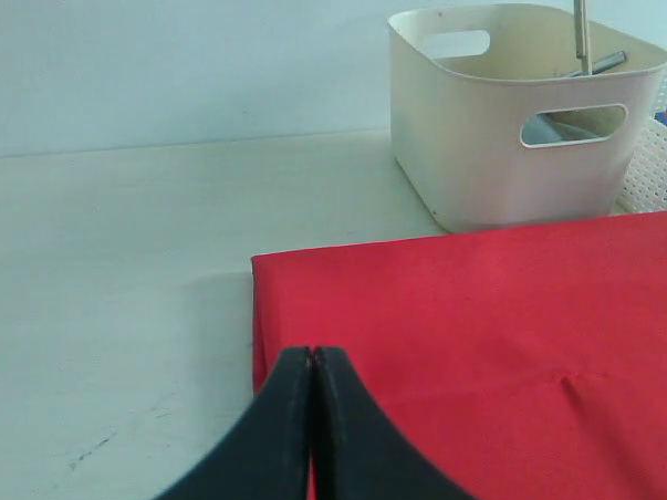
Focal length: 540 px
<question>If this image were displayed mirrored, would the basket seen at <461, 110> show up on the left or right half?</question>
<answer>left</answer>
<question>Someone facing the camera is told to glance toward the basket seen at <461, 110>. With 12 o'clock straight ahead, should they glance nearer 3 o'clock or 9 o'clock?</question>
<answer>9 o'clock</answer>
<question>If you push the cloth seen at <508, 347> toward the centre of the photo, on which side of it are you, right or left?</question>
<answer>right</answer>
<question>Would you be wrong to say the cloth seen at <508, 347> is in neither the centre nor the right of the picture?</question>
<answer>yes</answer>
